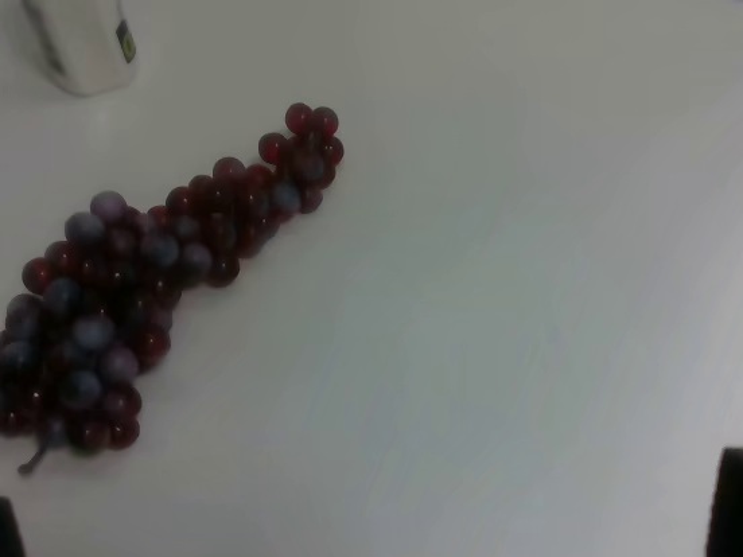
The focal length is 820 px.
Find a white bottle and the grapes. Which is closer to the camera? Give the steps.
White bottle: at (81, 41), depth ≈ 51.0 cm
Grapes: at (150, 283), depth ≈ 40.7 cm
Depths: 40.7 < 51.0
Answer: grapes
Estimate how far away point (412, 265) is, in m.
0.46
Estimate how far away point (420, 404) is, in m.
0.41
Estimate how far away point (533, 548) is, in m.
0.37
